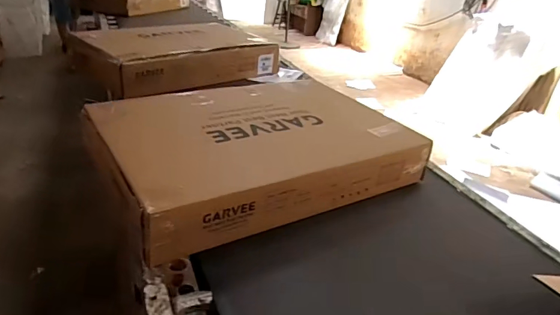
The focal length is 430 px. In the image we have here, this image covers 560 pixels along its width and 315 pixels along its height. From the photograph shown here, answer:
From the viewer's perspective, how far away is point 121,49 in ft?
6.283

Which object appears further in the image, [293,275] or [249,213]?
[293,275]

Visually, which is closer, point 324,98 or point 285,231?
point 285,231

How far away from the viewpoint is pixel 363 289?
1.122 metres

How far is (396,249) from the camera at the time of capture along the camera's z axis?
1.131m

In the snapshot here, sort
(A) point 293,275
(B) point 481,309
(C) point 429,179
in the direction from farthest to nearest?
1. (C) point 429,179
2. (A) point 293,275
3. (B) point 481,309

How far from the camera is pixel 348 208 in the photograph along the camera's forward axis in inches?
48.63

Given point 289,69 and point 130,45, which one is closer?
point 130,45

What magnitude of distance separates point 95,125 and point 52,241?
1.129 meters

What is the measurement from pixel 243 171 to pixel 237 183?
0.035 metres

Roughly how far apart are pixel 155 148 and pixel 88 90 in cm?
148.2

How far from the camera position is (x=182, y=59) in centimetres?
182.2

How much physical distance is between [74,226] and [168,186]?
3.960 feet

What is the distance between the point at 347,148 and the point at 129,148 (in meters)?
0.609

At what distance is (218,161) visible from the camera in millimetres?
1133

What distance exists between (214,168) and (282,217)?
8.87 inches

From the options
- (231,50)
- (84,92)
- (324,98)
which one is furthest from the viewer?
(84,92)

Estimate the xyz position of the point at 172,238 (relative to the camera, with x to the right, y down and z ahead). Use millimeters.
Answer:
(-231, 173, 916)

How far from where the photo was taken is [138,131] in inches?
44.23

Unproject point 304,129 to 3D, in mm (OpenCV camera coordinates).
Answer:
(70, -81, 1239)

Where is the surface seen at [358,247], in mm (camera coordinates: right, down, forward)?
(212, 243, 1160)

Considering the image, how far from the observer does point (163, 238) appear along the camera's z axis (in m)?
0.908

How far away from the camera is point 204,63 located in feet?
6.220
